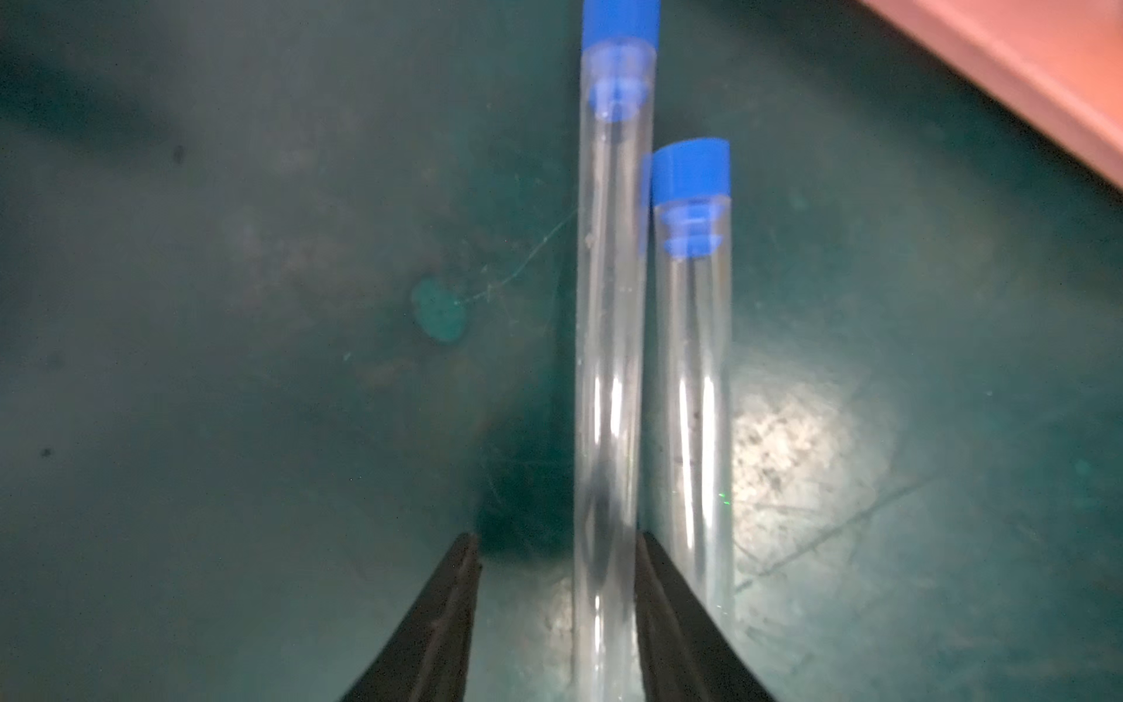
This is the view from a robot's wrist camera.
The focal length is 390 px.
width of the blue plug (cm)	1.5
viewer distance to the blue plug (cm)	7.9
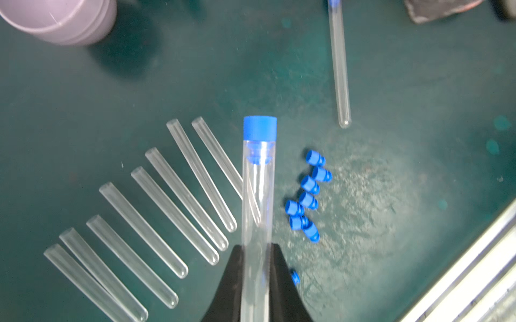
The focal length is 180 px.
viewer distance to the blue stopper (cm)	8.0
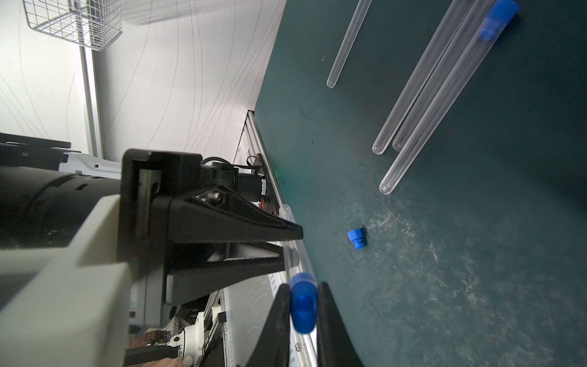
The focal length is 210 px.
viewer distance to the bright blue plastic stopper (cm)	8.2
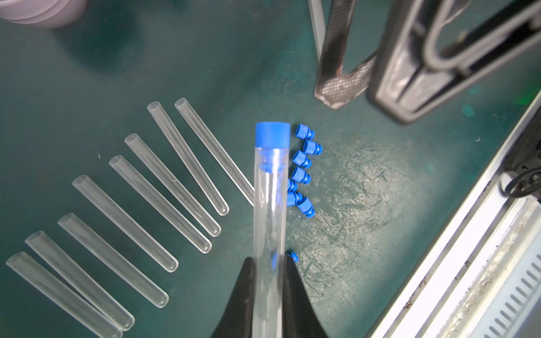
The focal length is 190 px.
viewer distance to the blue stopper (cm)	7.9
